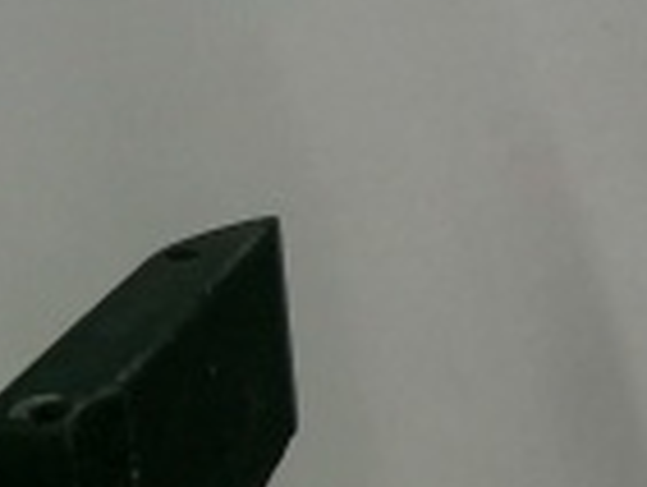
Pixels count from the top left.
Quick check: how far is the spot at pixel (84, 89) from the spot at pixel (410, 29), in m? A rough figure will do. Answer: 0.08
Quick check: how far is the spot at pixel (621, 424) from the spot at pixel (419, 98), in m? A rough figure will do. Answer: 0.09
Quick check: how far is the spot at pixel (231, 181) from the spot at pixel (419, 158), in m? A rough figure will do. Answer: 0.04
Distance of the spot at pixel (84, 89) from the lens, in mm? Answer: 251
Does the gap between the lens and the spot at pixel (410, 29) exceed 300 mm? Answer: no
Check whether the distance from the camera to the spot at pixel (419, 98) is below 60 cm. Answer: yes
